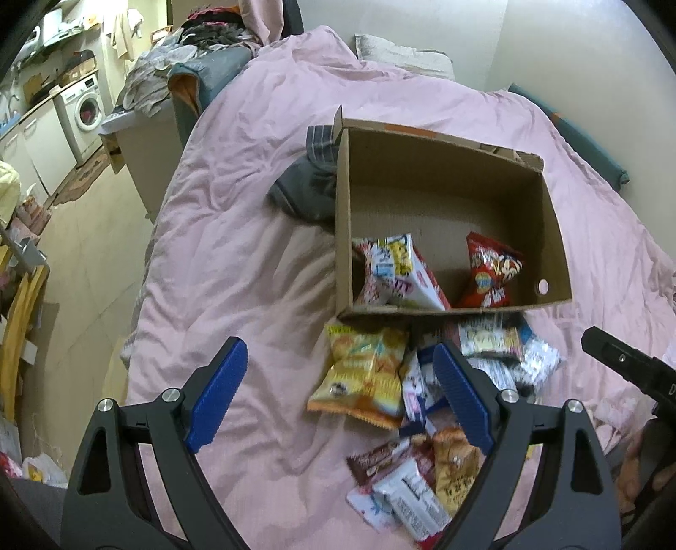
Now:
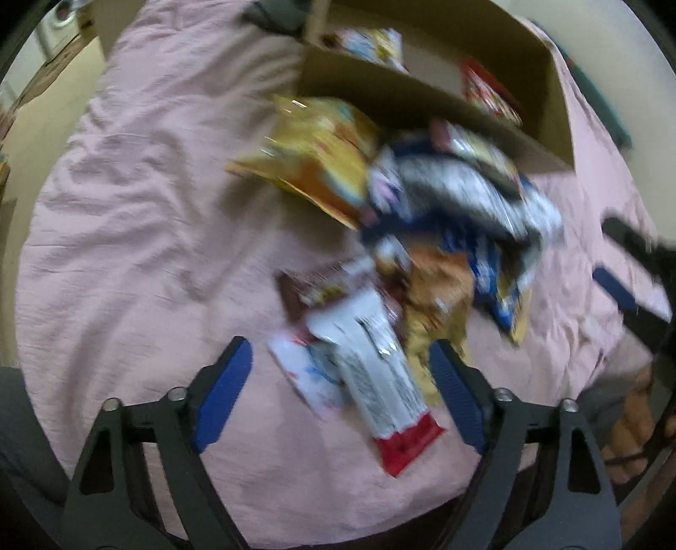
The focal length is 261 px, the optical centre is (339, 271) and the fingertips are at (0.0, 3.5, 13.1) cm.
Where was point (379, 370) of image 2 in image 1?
[416, 504]
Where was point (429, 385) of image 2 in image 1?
[451, 504]
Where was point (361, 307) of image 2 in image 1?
[404, 471]
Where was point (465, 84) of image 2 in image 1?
[470, 258]
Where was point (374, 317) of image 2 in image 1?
[413, 477]
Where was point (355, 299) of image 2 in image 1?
[400, 466]
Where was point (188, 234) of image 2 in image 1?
[279, 435]
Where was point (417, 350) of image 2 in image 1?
[443, 487]
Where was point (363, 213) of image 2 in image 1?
[400, 419]
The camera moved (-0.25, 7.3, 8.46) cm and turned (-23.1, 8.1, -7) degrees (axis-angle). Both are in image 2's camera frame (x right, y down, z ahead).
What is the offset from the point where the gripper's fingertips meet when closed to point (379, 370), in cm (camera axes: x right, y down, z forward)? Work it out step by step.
Same point in image 1: (416, 504)
Lens distortion: too large to triangulate
Depth ≈ 13.2 cm
Right of the camera ≈ 2.1 cm
Down from the camera ≈ 5.3 cm
From the fingertips = (right, down, depth) − fingertips = (2.1, 5.3, 13.2) − (0.0, 3.5, 13.1) = (2.1, 1.8, 0.1) cm
Between the fingers? maybe
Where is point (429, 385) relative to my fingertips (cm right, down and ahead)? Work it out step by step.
Same point in image 1: (451, 504)
Lens distortion: too large to triangulate
Depth ≈ 14.7 cm
Right of the camera ≈ 5.7 cm
Down from the camera ≈ 7.2 cm
From the fingertips = (right, down, depth) − fingertips = (5.7, 7.2, 14.7) − (0.0, 3.5, 13.1) = (5.7, 3.7, 1.6) cm
Between the fingers? no
